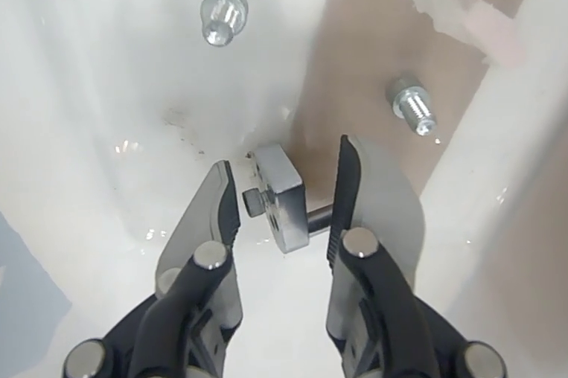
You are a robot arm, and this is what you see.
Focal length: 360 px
more remote of the threaded bolt at (410, 101) and the stubby bolt at (223, 14):
the threaded bolt
estimated 3D distance, the stubby bolt at (223, 14) to the threaded bolt at (410, 101):
66mm
the threaded bolt at (410, 101) long side:
23mm
the pale translucent scrap depth estimate:
105mm
